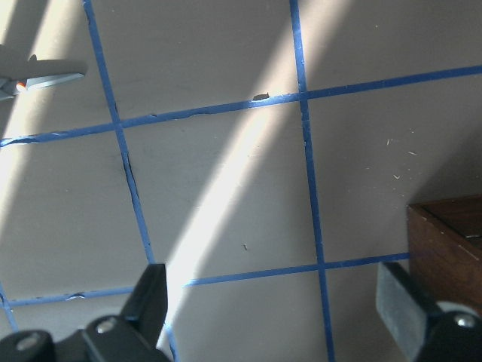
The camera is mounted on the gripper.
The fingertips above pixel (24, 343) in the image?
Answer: yes
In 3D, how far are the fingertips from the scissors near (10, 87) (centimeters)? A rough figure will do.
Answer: 44
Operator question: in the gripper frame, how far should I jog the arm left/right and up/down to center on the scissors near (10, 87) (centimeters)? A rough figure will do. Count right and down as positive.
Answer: [-31, -9]
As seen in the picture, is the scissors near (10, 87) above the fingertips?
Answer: yes
